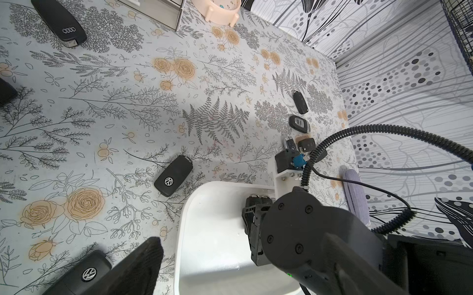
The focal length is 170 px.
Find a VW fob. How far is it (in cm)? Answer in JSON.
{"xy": [174, 176], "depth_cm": 26.6}
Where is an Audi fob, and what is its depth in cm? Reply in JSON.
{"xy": [59, 21], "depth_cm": 23.1}
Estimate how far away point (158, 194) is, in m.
0.265
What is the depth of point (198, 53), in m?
0.361
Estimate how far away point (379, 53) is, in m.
0.642
